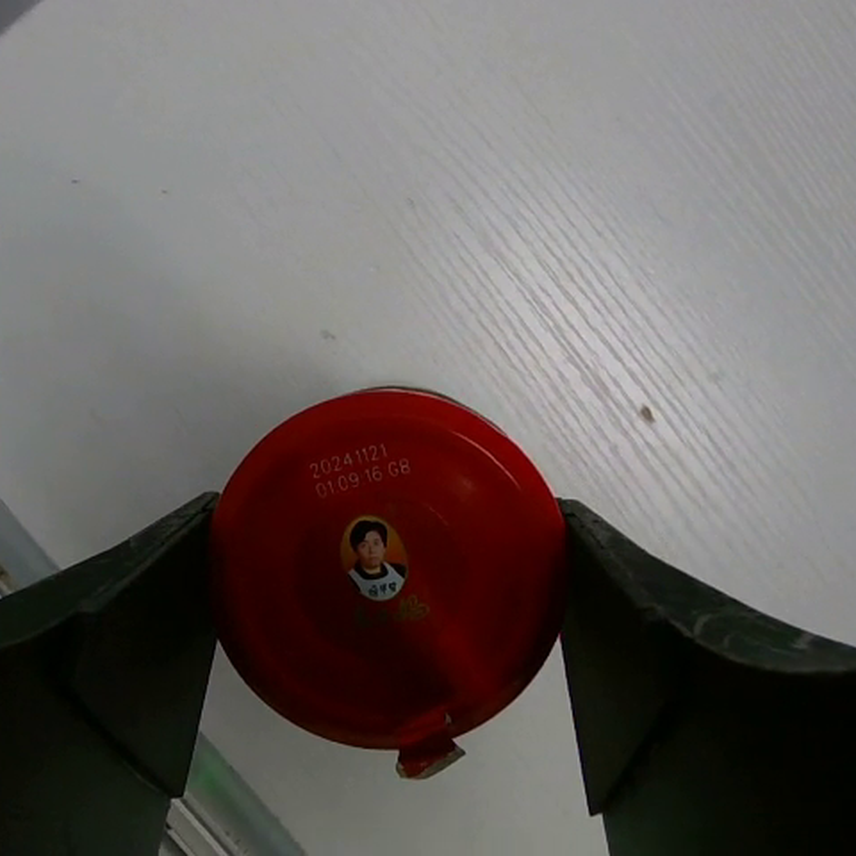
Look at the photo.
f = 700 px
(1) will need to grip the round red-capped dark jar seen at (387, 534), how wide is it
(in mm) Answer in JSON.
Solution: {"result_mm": 65}
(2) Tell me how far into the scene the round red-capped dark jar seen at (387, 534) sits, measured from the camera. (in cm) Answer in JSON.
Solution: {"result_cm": 12.2}
